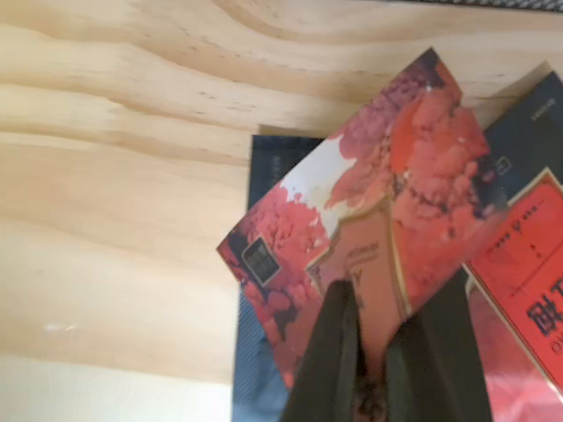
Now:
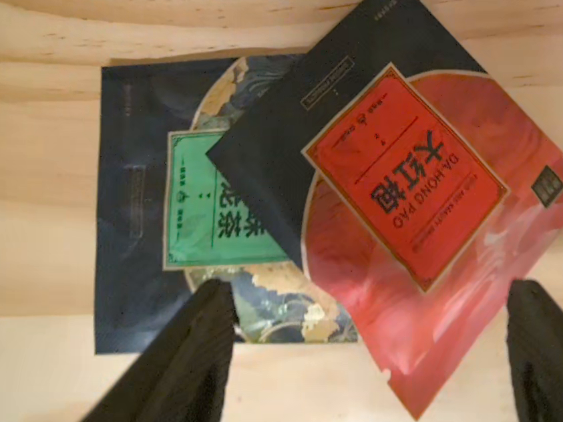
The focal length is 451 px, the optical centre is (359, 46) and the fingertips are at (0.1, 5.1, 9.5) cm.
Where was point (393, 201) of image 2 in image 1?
[550, 322]
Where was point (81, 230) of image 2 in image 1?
[223, 297]
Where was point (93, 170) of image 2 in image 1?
[238, 239]
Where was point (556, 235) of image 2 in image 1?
out of view
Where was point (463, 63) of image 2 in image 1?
out of view
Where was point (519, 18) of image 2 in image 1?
out of view
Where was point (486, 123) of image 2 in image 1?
out of view
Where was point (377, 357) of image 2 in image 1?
out of view
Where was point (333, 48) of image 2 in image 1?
[489, 145]
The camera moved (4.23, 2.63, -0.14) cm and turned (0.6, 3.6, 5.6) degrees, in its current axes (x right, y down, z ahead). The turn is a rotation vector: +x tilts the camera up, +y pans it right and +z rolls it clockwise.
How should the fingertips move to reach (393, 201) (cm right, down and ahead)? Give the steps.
Match in image 1: (550, 322)
Lens distortion: small
With the camera's turn undone = (550, 322) rotated by (-0.6, -3.6, -5.6) degrees = (544, 303)
Disparity in x = 544 - 393 = 151 px
Pixels from centre = 544 - 359 = 185 px
Depth = (focal length * move right - pixels from centre * move ahead) / disparity = (451 * 4.23 - 185 * (-0.14)) / 151 = (1907.73 - (-25.9)) / 151 = 1933.63 / 151 = 12.8 cm
Right of the camera ≈ 0.9 cm
Down from the camera ≈ 4.1 cm
From the fingertips = (right, down, depth) - fingertips = (0.9, 4.1, 12.8) - (0.1, 5.1, 9.5) = (0.8, -1.0, 3.3) cm
Would closing now pinch that exact spot? no
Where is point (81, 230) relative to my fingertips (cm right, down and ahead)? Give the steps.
Match in image 1: (223, 297)
Lens distortion: small
With the camera's turn undone = (223, 297) rotated by (-0.6, -3.6, -5.6) degrees = (217, 322)
Disparity in x = 217 - 81 = 136 px
Pixels from centre = 217 - 359 = -142 px
Depth = (focal length * move right - pixels from centre * move ahead) / disparity = (451 * 4.23 - (-142) * (-0.14)) / 136 = (1907.73 - 19.88) / 136 = 1887.85 / 136 = 13.9 cm
Right of the camera ≈ -8.6 cm
Down from the camera ≈ 5.3 cm
From the fingertips = (right, down, depth) - fingertips = (-8.6, 5.3, 13.9) - (0.1, 5.1, 9.5) = (-8.7, 0.2, 4.4) cm
Would closing now pinch that exact spot? no
